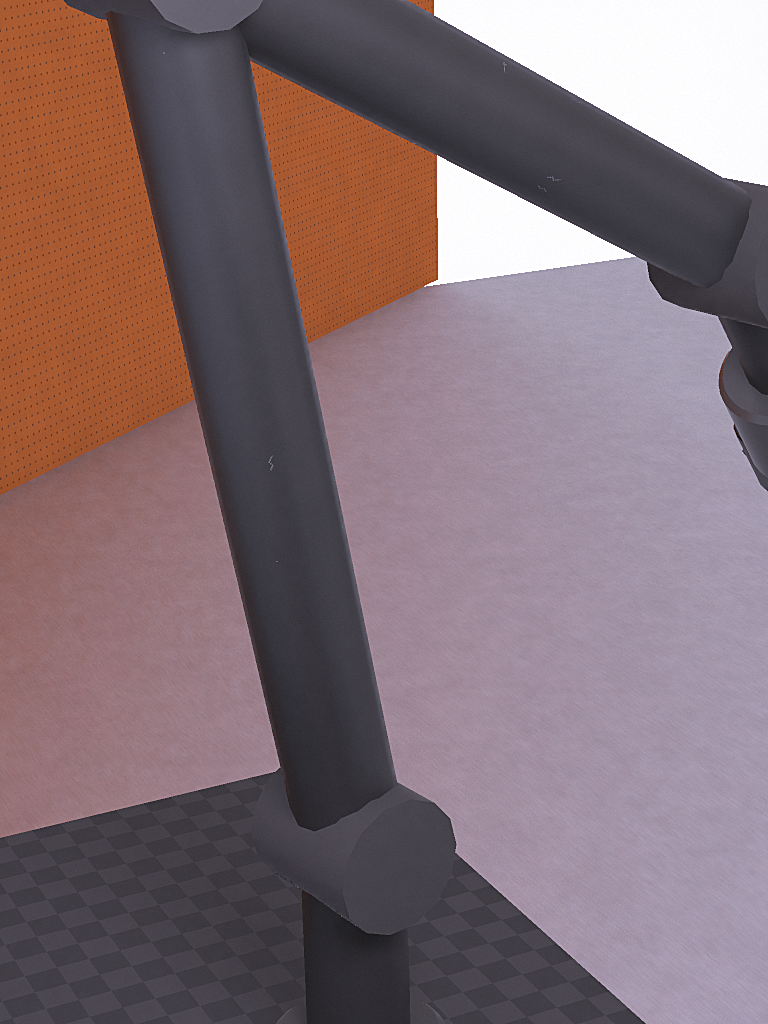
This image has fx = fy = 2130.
Please determine whether the spot at pixel 171,749 is closer to the camera than the spot at pixel 702,176. Yes or no?
Answer:
No.
Please determine whether the spot at pixel 181,116 is closer to the camera than the spot at pixel 95,74. Yes or no?
Answer:
Yes.
Please determine whether the spot at pixel 310,950 is closer to the camera than the spot at pixel 245,17. Yes or no?
Answer:
No.
